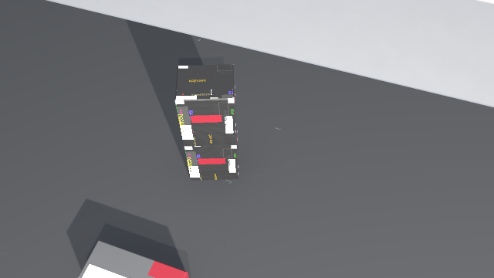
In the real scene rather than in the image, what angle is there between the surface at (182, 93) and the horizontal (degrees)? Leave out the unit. 0
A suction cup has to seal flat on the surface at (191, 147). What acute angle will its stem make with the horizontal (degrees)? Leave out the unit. 0
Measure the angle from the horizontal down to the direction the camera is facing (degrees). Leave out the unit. 56
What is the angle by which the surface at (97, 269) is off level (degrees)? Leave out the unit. 0
